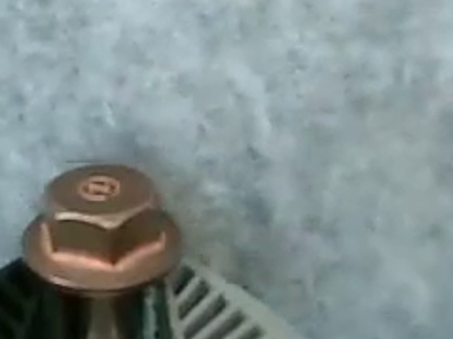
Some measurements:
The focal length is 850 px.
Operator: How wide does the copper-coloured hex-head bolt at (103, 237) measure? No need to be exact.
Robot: 2 centimetres.
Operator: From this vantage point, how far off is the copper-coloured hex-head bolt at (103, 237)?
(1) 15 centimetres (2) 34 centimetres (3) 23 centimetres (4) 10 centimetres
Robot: 4
